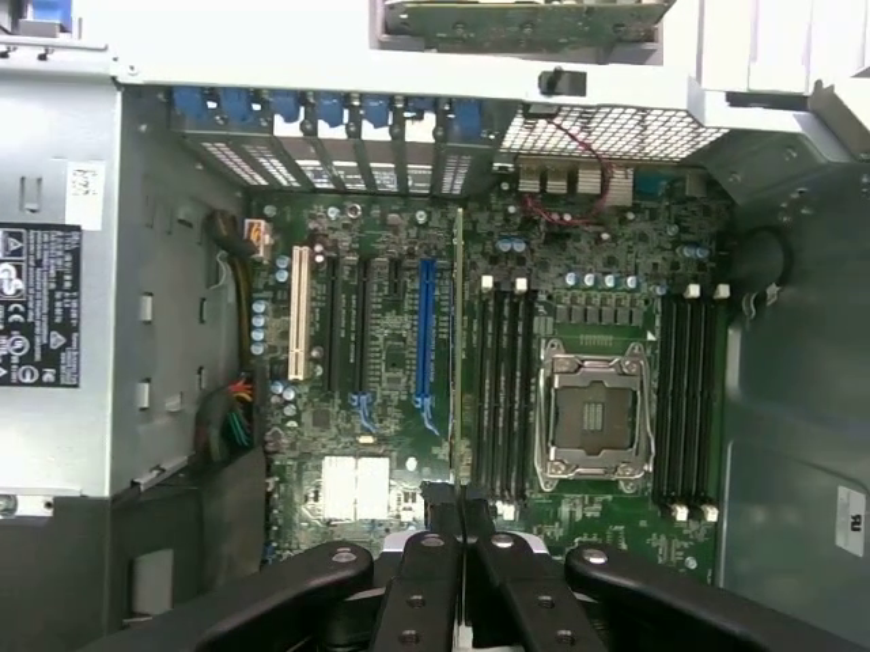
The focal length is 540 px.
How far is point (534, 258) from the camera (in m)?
0.360
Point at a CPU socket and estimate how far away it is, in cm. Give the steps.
Location: (593, 433)
Endpoints: (594, 356), (594, 478)
Span in pixels = 478 - 356 = 122 px
Physical span ≈ 8.3 cm
Distance from the camera = focal length * physical span / span in pixels = 540 * 8.3 / 122 = 36.7 cm
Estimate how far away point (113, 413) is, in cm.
21.3
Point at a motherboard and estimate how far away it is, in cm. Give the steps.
Location: (575, 404)
Endpoints: (255, 356), (722, 376)
Span in pixels = sqrt((722 - 255)^2 + (376 - 356)^2) = 467 px
Physical span ≈ 31.6 cm
Distance from the camera = focal length * physical span / span in pixels = 540 * 31.6 / 467 = 36.5 cm
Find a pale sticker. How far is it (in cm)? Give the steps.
Location: (850, 501)
Endpoints: (849, 551), (852, 490)
Span in pixels = sqrt((852 - 849)^2 + (551 - 490)^2) = 61 px
Physical span ≈ 3.0 cm
Distance from the camera = focal length * physical span / span in pixels = 540 * 3.0 / 61 = 26.6 cm
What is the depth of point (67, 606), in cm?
20.8
